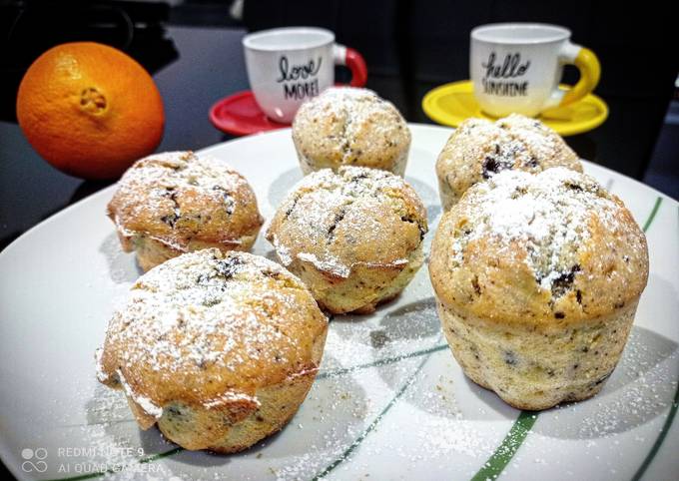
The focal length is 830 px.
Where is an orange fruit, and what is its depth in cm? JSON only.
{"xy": [90, 110], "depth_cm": 39.9}
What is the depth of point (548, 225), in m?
0.293
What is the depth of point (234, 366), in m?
0.287
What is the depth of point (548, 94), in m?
0.469
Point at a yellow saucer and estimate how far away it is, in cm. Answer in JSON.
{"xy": [466, 106], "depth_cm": 50.3}
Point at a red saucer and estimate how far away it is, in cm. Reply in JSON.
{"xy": [242, 116], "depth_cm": 51.4}
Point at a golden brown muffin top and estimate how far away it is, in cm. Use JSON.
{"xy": [210, 332], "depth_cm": 29.0}
